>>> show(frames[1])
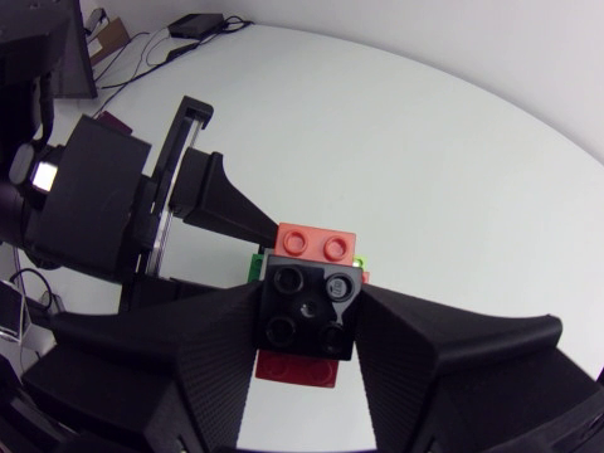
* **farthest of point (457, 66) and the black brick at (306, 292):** point (457, 66)
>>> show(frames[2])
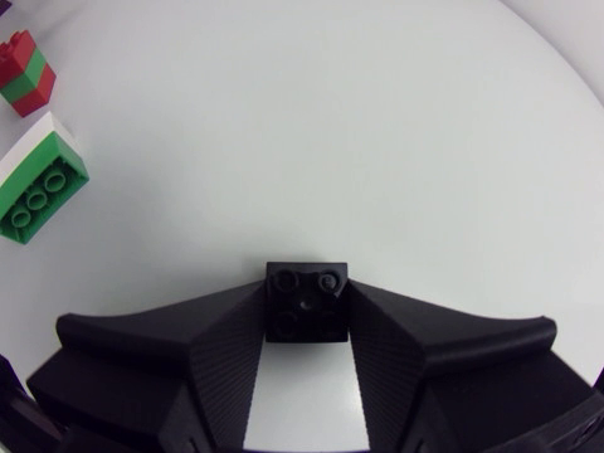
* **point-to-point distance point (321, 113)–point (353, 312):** 108 millimetres
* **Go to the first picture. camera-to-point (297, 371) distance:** 94 millimetres
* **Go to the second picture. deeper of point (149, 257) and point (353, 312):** point (149, 257)
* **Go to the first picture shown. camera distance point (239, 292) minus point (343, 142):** -360 millimetres
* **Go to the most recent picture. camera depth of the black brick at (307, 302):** 110 millimetres
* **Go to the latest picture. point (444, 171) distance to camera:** 152 millimetres
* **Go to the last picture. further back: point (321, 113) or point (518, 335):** point (321, 113)
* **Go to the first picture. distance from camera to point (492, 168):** 382 millimetres
